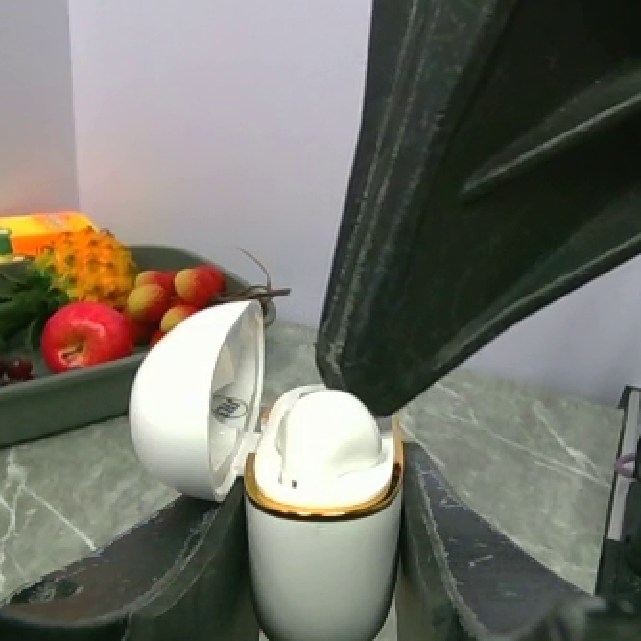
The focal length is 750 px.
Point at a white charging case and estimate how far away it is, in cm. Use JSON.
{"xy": [319, 463], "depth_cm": 10.3}
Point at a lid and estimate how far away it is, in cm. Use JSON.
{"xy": [196, 396], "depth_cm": 9.8}
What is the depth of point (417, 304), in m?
0.11
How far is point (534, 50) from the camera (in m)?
0.11
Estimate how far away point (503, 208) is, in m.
0.12
